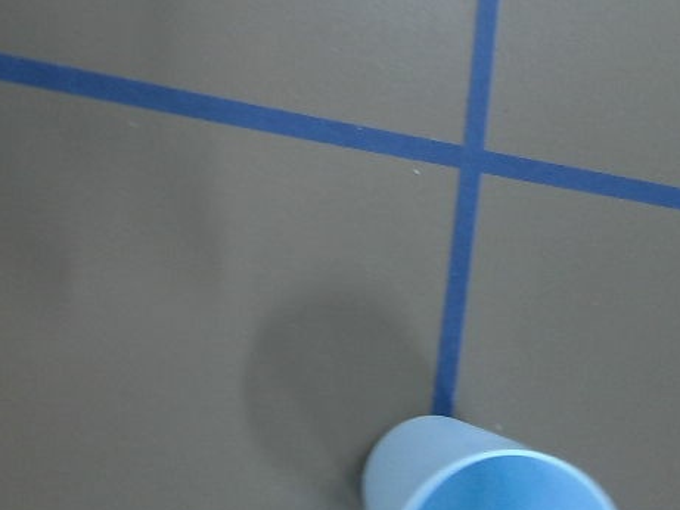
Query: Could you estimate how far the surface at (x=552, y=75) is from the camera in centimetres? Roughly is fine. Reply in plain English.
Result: The surface at (x=552, y=75) sits about 31 cm away.
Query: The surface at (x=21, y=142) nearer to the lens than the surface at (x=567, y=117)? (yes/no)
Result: Yes.
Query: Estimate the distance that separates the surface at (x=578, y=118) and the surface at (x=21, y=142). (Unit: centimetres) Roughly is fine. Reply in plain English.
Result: Looks like 24 cm.
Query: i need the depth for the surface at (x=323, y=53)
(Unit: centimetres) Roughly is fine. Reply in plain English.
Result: About 28 cm from the camera.
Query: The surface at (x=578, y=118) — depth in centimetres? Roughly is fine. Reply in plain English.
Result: Depth: 31 cm.
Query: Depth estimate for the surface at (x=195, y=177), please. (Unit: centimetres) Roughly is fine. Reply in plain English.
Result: The surface at (x=195, y=177) sits about 27 cm away.
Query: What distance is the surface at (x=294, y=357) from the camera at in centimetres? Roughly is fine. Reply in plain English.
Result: Estimated at 28 cm.
